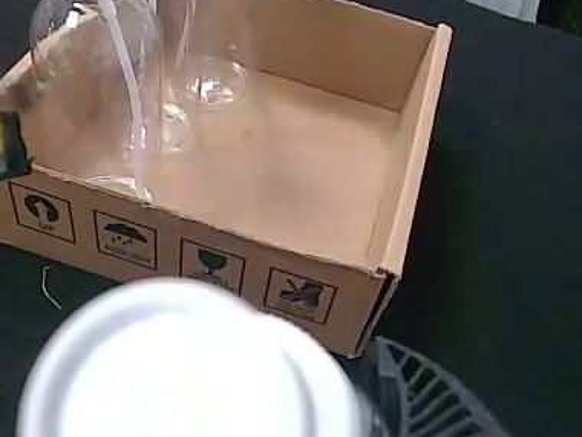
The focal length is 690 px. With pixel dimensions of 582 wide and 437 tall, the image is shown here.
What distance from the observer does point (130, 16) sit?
214 mm

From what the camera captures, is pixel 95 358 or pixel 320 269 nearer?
pixel 95 358

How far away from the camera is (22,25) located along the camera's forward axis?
0.35m

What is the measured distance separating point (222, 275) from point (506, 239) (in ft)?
0.44

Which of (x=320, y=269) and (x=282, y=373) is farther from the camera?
(x=320, y=269)

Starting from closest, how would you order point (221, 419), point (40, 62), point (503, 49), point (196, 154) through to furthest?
point (221, 419) → point (40, 62) → point (196, 154) → point (503, 49)

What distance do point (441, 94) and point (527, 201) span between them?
0.250 ft

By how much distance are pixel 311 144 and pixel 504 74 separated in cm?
12.8

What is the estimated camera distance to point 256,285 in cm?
24.0

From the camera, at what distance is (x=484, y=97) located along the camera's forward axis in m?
0.37

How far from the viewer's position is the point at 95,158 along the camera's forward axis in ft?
0.90

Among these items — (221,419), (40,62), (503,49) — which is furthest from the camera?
(503,49)

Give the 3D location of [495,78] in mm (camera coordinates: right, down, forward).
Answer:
(109, -74, 377)

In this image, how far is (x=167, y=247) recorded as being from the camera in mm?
240

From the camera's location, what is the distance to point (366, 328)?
0.24 meters

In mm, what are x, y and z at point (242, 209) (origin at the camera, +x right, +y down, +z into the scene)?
(-20, -4, 292)

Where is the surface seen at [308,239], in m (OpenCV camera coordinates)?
(0.007, 0.009, 0.287)

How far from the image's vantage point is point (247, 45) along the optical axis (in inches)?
13.28

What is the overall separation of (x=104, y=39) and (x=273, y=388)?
0.16 metres

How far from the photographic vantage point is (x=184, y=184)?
0.970 ft

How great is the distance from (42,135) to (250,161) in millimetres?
89

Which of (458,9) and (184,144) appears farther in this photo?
(458,9)
